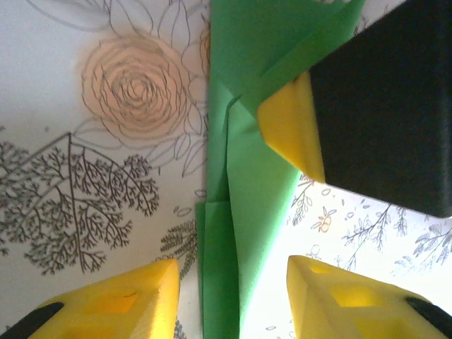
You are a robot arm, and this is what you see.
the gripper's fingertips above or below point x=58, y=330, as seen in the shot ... above
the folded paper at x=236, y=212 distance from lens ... 12.0cm
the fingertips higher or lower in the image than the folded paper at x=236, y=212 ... lower
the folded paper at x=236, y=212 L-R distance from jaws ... 0.2cm to the right
